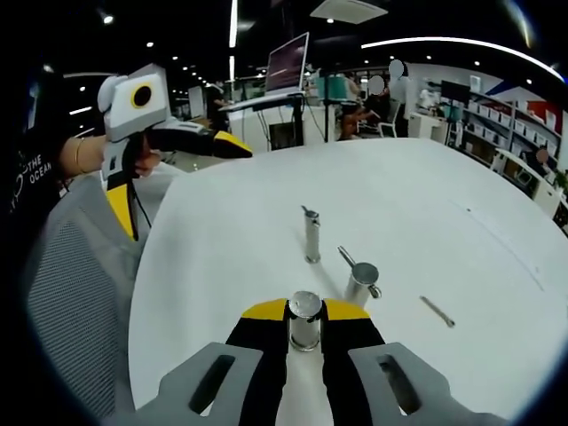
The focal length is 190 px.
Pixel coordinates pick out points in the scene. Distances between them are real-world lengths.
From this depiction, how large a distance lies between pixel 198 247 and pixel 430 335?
299 mm

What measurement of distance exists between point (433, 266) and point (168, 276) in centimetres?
33.5

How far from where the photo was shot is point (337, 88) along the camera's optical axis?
146.8 cm

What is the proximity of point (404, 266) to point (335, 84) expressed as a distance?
1.849 meters

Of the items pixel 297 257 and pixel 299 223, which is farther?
pixel 299 223

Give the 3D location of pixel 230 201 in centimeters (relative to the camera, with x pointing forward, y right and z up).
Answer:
(32.9, -11.9, 2.7)

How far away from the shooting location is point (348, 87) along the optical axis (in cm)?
146.8

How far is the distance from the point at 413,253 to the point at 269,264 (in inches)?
7.09

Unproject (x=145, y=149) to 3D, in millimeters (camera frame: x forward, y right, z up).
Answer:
(167, -185, 83)

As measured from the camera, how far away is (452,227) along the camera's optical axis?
231 mm

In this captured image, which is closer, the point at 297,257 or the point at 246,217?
the point at 297,257

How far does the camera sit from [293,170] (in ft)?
1.383

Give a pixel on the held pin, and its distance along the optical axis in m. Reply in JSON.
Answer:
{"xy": [303, 320], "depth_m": 0.102}

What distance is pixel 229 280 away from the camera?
0.192 meters

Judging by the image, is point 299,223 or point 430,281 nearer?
point 430,281

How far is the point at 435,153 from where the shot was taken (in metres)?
0.553

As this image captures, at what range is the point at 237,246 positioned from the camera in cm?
23.6

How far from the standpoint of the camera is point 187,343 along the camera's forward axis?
0.128 metres
